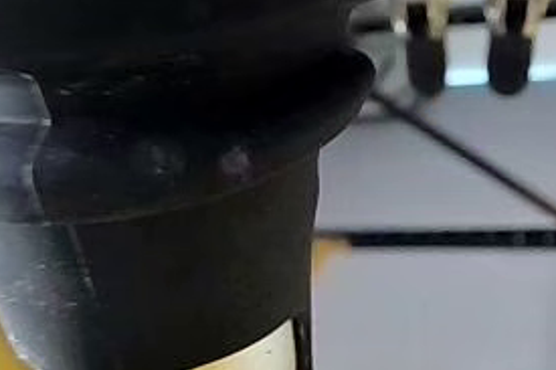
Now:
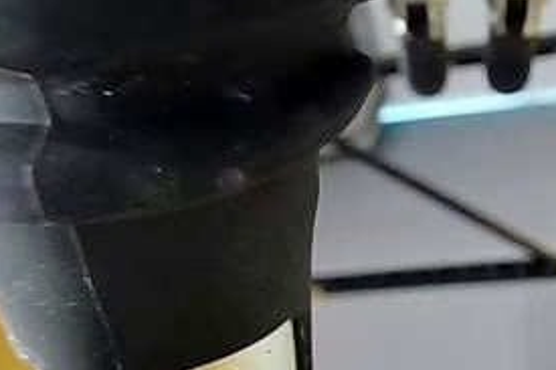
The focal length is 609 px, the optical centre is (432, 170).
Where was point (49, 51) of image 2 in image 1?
on the gripper
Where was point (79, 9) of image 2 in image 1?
on the gripper
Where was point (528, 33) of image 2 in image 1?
on the gripper
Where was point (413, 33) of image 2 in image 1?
on the gripper
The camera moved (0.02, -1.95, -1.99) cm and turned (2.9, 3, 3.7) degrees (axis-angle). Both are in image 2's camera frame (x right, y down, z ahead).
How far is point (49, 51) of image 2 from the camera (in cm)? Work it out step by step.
In image 1: it moves with the camera, so can't triangulate
Estimated depth ≈ 4.3 cm
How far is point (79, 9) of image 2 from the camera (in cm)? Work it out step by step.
In image 1: it moves with the camera, so can't triangulate
Estimated depth ≈ 4.2 cm
